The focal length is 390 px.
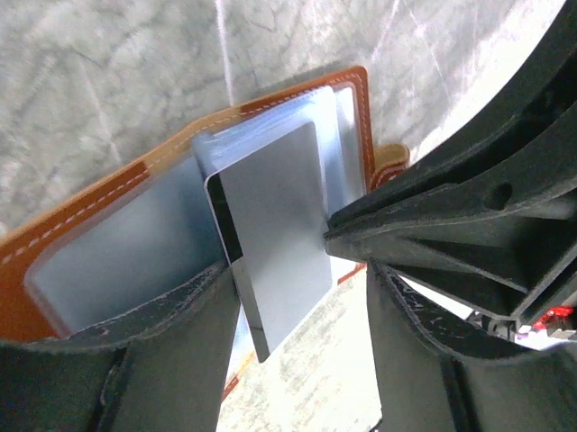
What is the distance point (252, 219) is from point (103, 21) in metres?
0.072

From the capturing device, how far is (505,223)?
4.82 inches

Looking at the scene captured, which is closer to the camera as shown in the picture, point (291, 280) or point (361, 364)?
point (291, 280)

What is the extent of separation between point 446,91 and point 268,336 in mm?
154

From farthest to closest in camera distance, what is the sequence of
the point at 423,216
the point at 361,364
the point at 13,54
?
the point at 361,364 → the point at 423,216 → the point at 13,54

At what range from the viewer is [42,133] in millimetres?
112

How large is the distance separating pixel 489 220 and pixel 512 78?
4.6 centimetres

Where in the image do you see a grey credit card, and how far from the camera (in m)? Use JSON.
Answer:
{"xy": [278, 234], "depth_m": 0.149}

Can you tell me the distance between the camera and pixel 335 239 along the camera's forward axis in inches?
6.28

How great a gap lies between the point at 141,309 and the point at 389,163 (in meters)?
0.136

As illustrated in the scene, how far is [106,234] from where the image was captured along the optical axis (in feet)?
0.423

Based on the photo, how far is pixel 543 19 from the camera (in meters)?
0.229

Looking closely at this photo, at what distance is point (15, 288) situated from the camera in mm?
119

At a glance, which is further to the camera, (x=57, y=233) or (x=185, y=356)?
(x=57, y=233)

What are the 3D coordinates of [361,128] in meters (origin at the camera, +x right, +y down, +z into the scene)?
(0.033, -0.039, 0.173)

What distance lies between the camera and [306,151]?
15.0 cm

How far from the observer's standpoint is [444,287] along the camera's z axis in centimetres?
15.0

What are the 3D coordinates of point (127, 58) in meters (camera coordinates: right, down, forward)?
(-0.046, -0.046, 0.117)
